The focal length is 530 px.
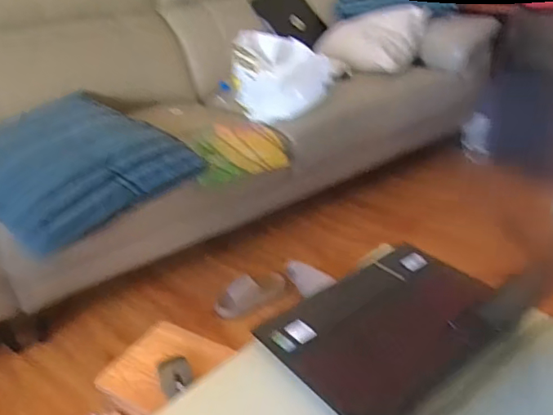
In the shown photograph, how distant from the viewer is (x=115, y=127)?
4.308 feet

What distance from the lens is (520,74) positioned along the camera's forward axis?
2079 millimetres

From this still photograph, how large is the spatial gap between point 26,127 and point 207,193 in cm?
52.2

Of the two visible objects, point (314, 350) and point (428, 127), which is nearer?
point (314, 350)

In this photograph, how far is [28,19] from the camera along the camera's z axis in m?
1.724

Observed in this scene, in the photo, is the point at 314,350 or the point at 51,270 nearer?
the point at 314,350

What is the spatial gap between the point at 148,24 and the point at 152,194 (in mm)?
911

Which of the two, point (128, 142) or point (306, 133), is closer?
point (128, 142)

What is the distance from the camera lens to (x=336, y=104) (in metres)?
1.708

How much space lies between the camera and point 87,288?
1.433 meters

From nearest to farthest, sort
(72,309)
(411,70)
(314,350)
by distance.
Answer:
(314,350)
(72,309)
(411,70)

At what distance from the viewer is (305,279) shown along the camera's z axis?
149.7 centimetres

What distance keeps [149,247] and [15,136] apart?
455mm

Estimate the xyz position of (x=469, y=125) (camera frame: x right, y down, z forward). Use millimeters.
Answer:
(802, -342, 2219)

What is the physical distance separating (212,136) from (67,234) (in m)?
0.529

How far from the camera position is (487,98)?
2.172 m

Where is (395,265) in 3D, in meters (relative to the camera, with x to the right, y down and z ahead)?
(0.208, 0.100, 0.930)

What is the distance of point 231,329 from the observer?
1.380m

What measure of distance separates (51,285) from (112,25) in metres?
0.954

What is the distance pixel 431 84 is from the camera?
77.80 inches

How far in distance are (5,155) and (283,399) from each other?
95.6 centimetres

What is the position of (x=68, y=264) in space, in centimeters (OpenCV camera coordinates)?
(-54.9, 15.0, 140.4)

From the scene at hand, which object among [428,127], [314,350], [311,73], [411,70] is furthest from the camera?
[428,127]
